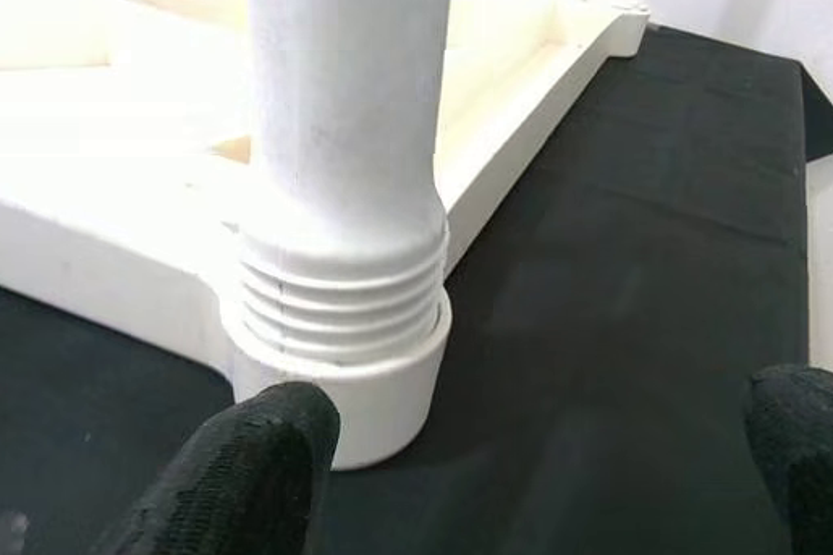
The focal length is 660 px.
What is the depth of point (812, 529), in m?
0.079
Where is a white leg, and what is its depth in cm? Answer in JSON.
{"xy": [337, 303], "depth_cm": 15.1}
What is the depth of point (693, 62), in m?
0.549
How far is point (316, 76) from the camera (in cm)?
12.5
